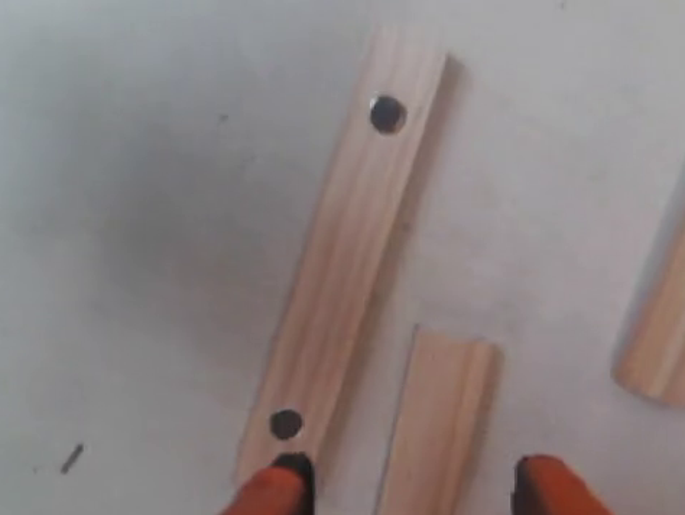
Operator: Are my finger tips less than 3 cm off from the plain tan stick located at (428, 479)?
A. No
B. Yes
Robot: A
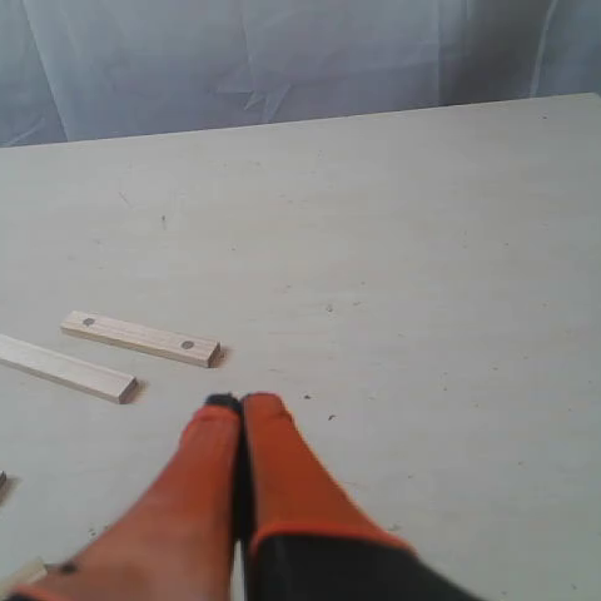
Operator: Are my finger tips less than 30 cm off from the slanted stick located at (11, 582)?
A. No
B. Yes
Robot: B
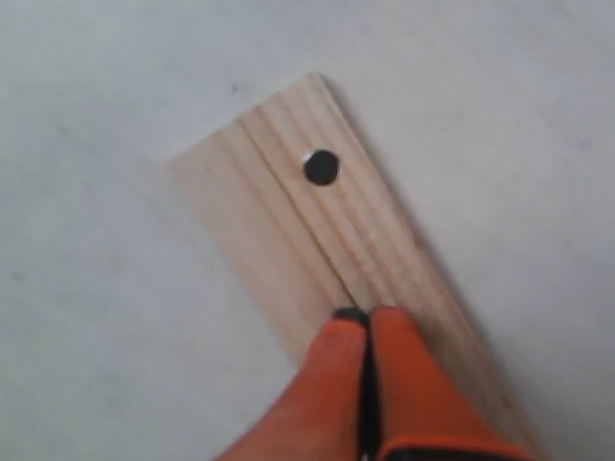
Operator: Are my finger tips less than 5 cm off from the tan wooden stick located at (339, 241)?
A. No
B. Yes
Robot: B
